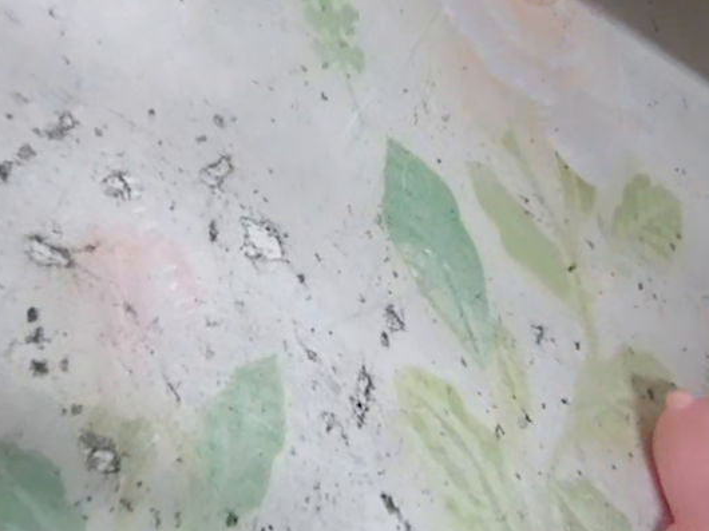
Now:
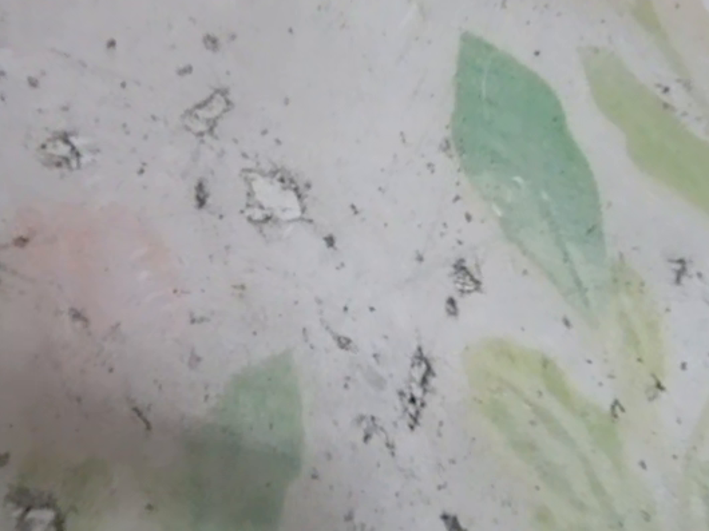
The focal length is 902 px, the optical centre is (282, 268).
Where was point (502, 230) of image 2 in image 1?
[418, 287]
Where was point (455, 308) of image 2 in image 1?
[387, 340]
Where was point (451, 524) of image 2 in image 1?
[387, 502]
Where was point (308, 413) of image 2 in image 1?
[288, 405]
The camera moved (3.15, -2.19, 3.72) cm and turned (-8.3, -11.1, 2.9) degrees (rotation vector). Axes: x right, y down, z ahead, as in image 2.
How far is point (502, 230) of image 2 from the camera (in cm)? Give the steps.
Same point in image 1: (418, 287)
Lens distortion: small
Corrected for the turn = (418, 287) rotated by (8.3, 11.1, -2.9) degrees = (604, 141)
Parallax in x = 604 - 502 = 102 px
Pixels from centre = 604 - 282 = 322 px
Depth = (focal length * move right - pixels from centre * move ahead) / parallax = (902 * 3.15 - 322 * 3.72) / 102 = (2841.3 - 1197.84) / 102 = 1643.46 / 102 = 16.1 cm
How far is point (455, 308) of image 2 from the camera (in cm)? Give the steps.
Same point in image 1: (387, 340)
Lens distortion: small
Corrected for the turn = (387, 340) rotated by (8.3, 11.1, -2.9) degrees = (571, 199)
Parallax in x = 571 - 455 = 116 px
Pixels from centre = 571 - 282 = 289 px
Depth = (focal length * move right - pixels from centre * move ahead) / parallax = (902 * 3.15 - 289 * 3.72) / 116 = (2841.3 - 1075.08) / 116 = 1766.22 / 116 = 15.2 cm
